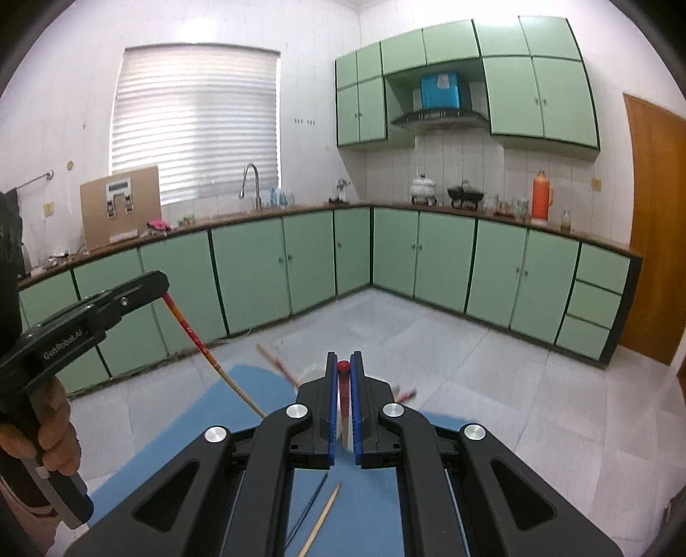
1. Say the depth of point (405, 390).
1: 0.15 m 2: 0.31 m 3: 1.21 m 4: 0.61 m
3
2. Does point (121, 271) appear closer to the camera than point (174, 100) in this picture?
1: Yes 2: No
1
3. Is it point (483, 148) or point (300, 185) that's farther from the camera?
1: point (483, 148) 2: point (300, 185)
2
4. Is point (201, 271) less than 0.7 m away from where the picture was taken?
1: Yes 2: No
2
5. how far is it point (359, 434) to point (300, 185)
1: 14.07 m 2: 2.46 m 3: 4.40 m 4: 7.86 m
2
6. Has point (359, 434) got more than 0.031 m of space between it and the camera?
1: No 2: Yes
2
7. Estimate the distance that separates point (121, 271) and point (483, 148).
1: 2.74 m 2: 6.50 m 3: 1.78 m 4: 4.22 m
1
